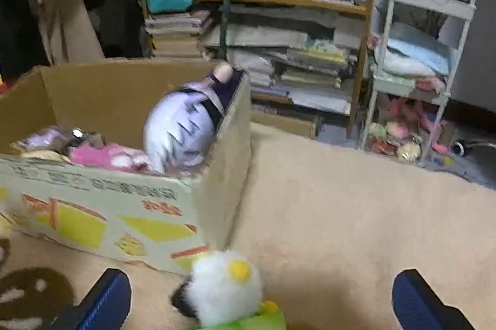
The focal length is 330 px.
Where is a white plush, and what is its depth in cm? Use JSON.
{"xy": [223, 290], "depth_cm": 20.2}
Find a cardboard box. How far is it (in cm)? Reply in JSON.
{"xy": [102, 215], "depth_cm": 21.0}
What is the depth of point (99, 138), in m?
0.343
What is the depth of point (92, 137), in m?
0.331
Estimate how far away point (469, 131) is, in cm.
108.0
